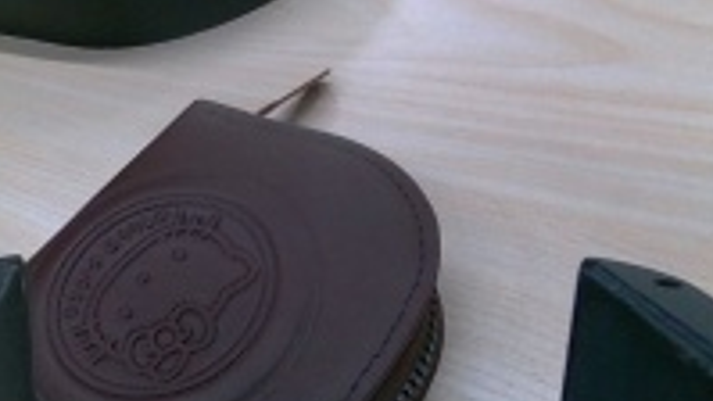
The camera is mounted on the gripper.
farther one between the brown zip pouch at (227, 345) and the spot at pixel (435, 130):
spot at pixel (435, 130)
